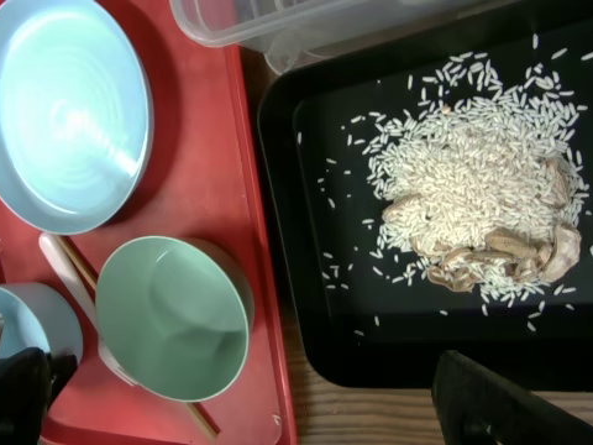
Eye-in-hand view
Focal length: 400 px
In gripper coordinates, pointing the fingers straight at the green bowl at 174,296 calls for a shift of 0.053 m left and 0.114 m down.
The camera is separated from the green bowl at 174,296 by 0.317 m.
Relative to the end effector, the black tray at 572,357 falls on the right.
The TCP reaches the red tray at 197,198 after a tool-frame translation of 0.034 m left, 0.036 m down and 0.205 m forward.
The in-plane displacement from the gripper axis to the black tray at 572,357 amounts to 0.180 m right and 0.086 m down.
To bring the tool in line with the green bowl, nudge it left.
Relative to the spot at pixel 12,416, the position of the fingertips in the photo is higher.
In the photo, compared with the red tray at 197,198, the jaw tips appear lower.
